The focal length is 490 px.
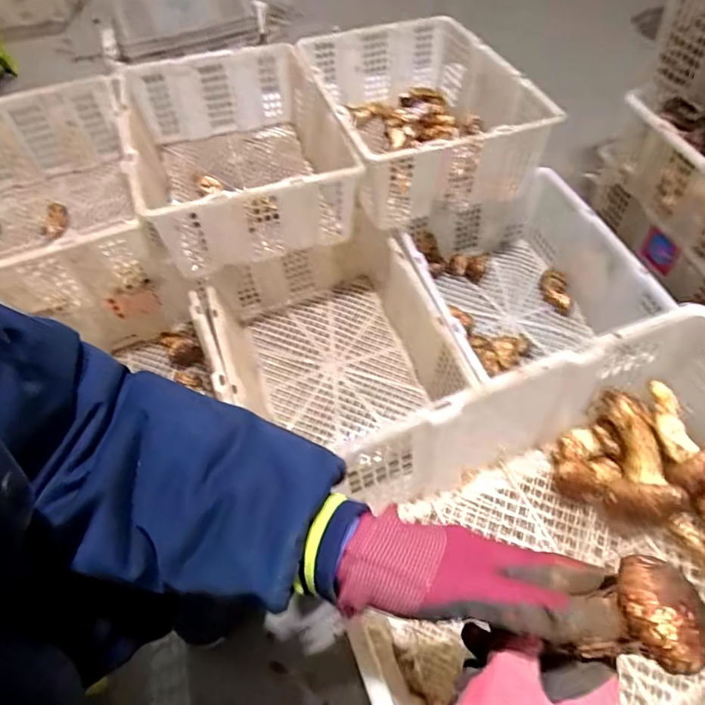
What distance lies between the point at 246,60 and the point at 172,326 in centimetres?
59.0

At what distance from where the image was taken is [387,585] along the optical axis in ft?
0.887

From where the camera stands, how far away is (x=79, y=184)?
3.360ft

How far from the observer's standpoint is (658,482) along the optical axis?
51.6 cm

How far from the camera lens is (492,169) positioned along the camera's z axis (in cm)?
88.2

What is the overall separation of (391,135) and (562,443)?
2.502 ft

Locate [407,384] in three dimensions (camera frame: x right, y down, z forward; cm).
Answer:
(10.2, 6.0, 92.1)

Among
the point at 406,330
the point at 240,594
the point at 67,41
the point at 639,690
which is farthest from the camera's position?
the point at 67,41

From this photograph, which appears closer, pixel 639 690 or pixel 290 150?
pixel 639 690

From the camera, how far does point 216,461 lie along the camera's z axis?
0.985 ft

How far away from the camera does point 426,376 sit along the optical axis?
1.044m

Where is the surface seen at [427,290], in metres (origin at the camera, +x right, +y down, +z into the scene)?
(0.128, -0.107, 0.844)

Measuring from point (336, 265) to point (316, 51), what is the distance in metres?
0.480

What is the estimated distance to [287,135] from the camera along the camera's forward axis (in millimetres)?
1139

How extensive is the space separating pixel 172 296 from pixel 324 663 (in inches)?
27.38

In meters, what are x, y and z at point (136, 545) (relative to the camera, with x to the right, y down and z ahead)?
(-0.134, 0.120, 0.306)

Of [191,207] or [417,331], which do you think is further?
[417,331]

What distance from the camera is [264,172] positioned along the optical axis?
1.066 m

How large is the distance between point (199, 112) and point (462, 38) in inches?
23.29

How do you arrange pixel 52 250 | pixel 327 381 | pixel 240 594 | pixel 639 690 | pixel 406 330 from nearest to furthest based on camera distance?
pixel 240 594
pixel 639 690
pixel 52 250
pixel 327 381
pixel 406 330

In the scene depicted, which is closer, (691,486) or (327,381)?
(691,486)

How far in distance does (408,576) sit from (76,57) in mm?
2165

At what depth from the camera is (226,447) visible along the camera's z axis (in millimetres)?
307
